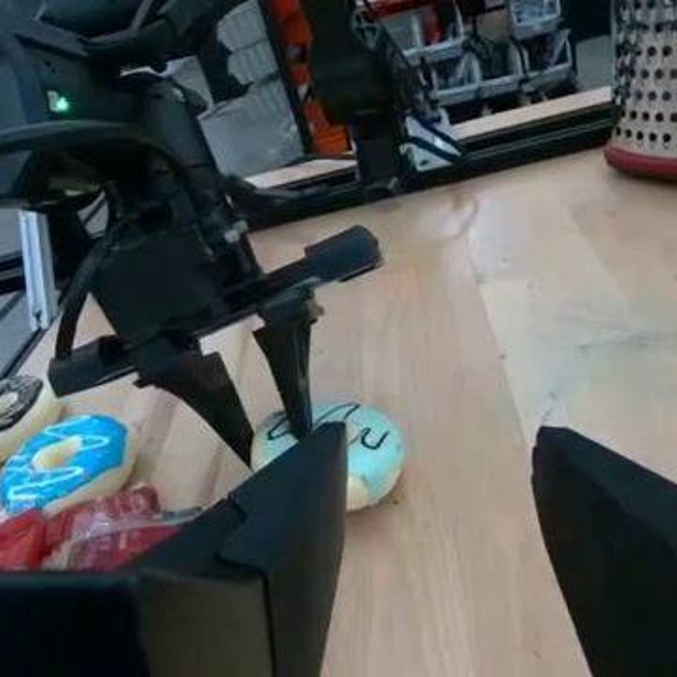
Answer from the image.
After a quarter turn to the right, which edge would the donut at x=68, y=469 be closer to, the bottom or top? Top.
If you cut the photo in half but wanted to keep the donut, which half would you keep, left or right? Left.
